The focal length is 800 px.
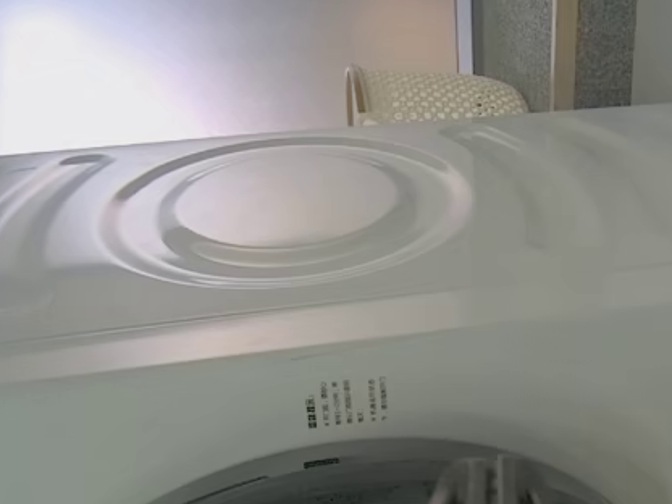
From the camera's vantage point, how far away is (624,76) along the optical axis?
1047mm

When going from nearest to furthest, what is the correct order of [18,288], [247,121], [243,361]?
[243,361], [18,288], [247,121]

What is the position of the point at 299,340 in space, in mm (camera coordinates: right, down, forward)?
(-20, 49, 445)

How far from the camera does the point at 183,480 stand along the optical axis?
0.477m

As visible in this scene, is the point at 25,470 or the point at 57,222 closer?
the point at 25,470

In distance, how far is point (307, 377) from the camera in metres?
0.451

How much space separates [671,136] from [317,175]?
337mm

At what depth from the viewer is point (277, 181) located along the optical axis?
64.5cm

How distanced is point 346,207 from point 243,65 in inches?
30.68

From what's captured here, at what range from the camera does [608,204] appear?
0.575 metres

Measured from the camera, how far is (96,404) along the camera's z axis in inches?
17.70

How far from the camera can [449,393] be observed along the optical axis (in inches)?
18.11

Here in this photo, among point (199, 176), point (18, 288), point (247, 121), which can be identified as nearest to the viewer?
point (18, 288)

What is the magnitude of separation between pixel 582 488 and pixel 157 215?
0.342 metres

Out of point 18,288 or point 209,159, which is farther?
point 209,159

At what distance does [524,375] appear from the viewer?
46.0cm

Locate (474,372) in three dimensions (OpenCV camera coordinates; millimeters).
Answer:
(79, 70, 456)

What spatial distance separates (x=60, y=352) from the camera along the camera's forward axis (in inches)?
18.11

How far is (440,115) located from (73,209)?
1.891 ft

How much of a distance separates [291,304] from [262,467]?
9.6 cm

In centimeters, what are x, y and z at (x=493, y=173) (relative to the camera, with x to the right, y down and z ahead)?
(12.7, -6.4, 65.1)

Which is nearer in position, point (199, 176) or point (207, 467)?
point (207, 467)

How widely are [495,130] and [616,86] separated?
0.372 metres
